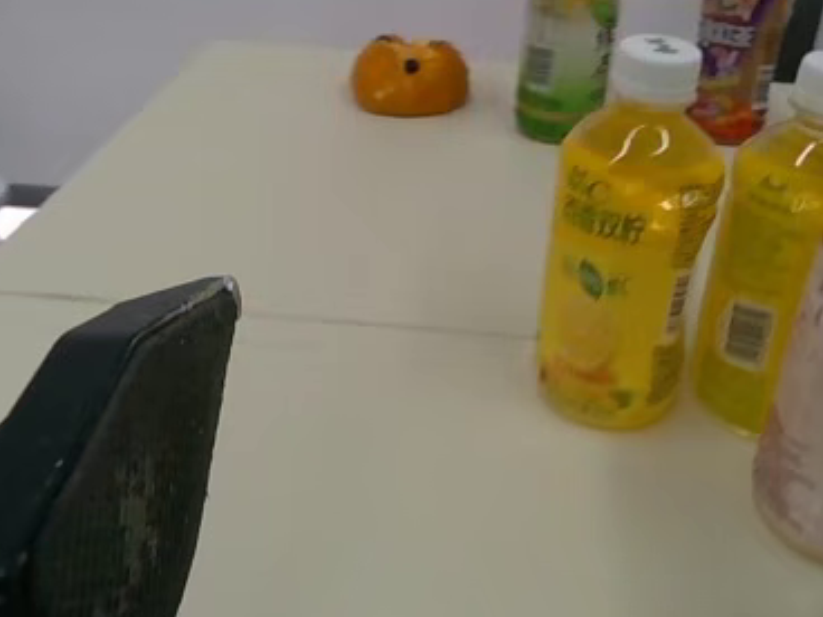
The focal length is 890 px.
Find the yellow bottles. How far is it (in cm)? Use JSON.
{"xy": [631, 242], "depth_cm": 31.2}
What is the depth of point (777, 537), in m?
0.312
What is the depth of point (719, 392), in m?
0.358
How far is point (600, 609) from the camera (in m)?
0.282
